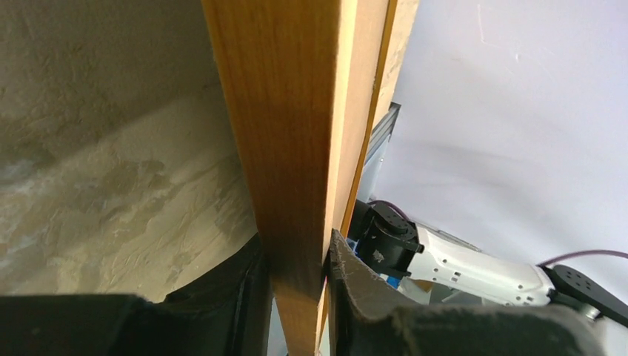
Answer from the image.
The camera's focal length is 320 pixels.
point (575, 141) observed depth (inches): 22
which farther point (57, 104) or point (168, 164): point (168, 164)
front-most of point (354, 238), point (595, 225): point (354, 238)
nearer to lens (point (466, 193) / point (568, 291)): point (568, 291)
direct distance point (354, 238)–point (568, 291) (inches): 12
